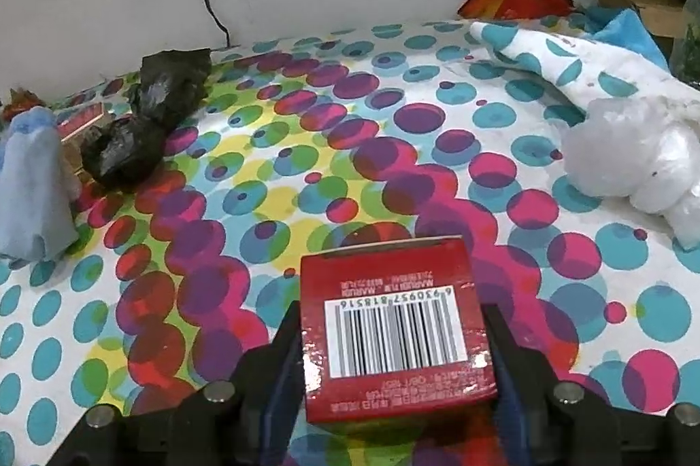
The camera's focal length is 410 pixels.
The physical width of the red box comes out to 0.042 m.
The red box at <394, 332> lies at a distance from the dotted cloth at <383, 133> of about 0.146 m.
